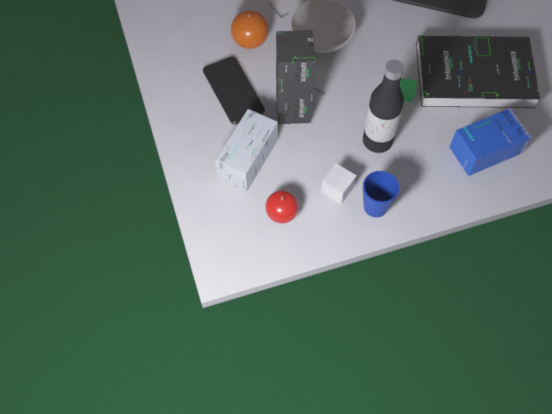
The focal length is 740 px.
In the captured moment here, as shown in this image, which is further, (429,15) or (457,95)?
(429,15)

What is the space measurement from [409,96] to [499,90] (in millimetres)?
178

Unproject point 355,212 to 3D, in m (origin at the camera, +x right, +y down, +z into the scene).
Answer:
(0.148, 0.010, 1.369)

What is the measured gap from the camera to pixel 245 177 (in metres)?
1.338

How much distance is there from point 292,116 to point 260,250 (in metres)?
0.279

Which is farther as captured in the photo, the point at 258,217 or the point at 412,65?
the point at 412,65

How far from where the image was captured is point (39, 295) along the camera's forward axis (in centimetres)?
208.6

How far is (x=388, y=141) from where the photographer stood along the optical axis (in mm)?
1393

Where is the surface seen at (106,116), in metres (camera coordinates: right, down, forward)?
(-0.541, -0.291, 2.357)

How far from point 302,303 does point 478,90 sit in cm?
86.0

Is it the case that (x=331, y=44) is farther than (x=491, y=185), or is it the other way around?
(x=331, y=44)

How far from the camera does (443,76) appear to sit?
147.1 cm

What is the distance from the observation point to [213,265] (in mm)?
1323

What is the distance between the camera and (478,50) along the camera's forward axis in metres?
1.500

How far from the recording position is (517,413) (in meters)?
1.938

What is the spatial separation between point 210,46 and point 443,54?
481mm

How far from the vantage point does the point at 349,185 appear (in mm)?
1351
